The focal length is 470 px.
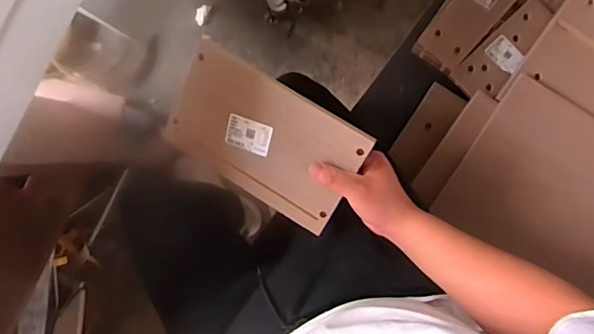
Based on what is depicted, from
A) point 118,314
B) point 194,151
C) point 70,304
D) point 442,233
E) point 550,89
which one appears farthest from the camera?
point 118,314

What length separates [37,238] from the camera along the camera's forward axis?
2.724 ft

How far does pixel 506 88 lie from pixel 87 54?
41.95 inches

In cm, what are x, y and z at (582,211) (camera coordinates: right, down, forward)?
(49.0, 7.6, 79.8)

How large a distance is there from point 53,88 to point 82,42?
0.149m

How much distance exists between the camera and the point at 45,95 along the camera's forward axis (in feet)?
4.107

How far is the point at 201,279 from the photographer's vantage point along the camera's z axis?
644mm

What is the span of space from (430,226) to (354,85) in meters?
0.771

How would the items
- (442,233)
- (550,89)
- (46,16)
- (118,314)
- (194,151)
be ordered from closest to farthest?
1. (46,16)
2. (442,233)
3. (194,151)
4. (550,89)
5. (118,314)

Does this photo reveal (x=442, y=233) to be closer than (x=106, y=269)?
Yes

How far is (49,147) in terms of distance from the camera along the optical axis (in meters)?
1.286

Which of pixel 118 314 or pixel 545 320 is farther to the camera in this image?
pixel 118 314

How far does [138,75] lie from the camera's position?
1.290 m

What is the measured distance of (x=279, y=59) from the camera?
4.228 feet

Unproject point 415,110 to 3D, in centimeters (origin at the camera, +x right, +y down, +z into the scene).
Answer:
(21.2, -10.1, 83.1)

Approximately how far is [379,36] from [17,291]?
1035mm

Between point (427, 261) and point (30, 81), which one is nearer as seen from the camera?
point (30, 81)

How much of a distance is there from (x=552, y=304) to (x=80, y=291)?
1.139m

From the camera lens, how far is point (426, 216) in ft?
1.876

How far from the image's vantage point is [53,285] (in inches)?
48.12

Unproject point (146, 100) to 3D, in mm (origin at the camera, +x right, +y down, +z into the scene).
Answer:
(-424, -186, 1312)

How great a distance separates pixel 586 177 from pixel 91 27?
1213 millimetres

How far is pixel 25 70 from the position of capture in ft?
1.530
